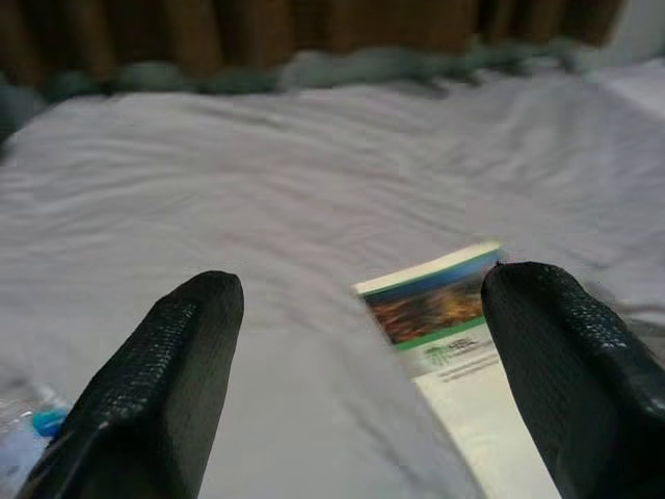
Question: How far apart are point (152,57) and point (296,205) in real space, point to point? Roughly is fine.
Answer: 51 cm

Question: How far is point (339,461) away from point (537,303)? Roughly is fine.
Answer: 30 cm

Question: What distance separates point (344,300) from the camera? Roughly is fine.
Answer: 47 cm

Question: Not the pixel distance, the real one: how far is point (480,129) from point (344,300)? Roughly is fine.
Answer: 56 cm

